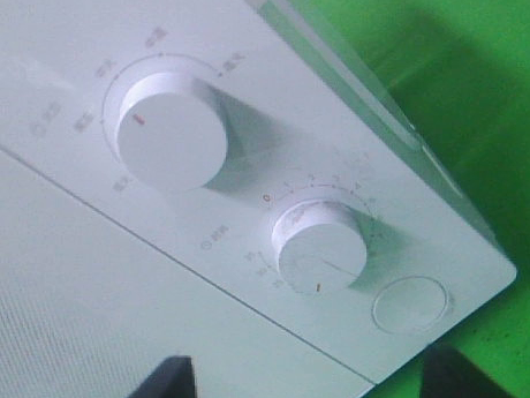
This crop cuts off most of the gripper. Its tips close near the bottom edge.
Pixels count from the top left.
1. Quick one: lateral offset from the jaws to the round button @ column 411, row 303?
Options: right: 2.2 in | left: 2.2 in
right: 2.2 in
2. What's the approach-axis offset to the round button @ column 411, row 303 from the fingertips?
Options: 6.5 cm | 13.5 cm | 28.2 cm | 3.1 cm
13.5 cm
